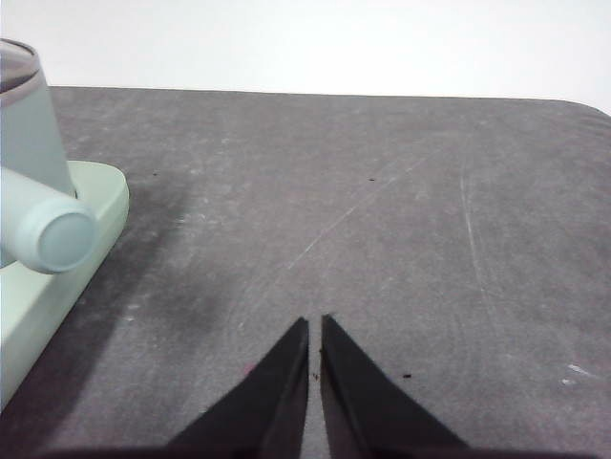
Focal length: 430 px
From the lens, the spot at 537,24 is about 62.7 centimetres away.
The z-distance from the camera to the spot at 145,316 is 28.0 centimetres.
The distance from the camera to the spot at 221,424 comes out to 7.2 centimetres.
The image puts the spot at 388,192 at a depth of 42.6 centimetres.
